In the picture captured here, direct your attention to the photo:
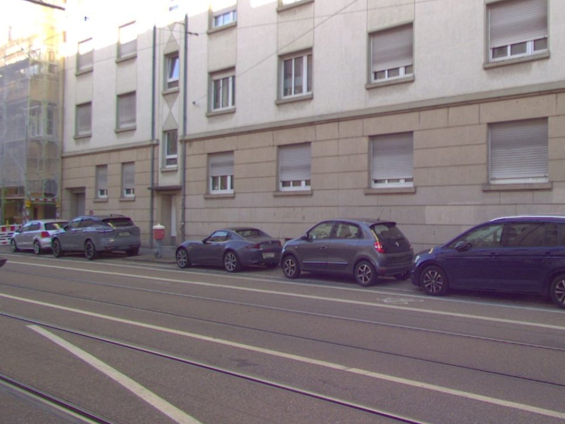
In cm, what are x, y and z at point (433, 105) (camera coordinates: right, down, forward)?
(433, -298, 1608)

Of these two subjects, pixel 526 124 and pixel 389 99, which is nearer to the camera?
pixel 526 124

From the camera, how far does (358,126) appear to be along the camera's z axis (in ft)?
59.8

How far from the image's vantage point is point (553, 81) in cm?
1366

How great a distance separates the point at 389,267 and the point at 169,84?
17016mm

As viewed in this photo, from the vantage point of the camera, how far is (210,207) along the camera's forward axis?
23769mm

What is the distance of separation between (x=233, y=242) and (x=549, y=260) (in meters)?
9.35

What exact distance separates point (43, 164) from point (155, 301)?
2412 cm

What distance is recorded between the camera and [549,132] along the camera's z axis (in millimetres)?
13722

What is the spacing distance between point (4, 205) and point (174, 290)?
25.4 meters

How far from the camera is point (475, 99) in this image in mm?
15167

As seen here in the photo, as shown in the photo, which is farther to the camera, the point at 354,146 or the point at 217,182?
the point at 217,182

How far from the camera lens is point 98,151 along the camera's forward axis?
1187 inches

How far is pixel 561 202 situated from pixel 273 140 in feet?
35.2

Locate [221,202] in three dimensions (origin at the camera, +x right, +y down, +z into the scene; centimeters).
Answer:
(-233, -38, 2321)

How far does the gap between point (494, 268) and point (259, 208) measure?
12.0 meters

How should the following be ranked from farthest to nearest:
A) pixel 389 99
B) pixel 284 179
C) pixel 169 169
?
pixel 169 169 → pixel 284 179 → pixel 389 99

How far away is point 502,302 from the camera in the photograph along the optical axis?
35.6 feet

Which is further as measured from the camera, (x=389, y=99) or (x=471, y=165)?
(x=389, y=99)

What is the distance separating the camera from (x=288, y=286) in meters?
13.5

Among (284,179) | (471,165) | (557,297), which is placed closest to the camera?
(557,297)

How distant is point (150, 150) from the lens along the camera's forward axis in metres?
26.9

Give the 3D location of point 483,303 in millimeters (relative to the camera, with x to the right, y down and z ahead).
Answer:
(3860, 1702, 10724)
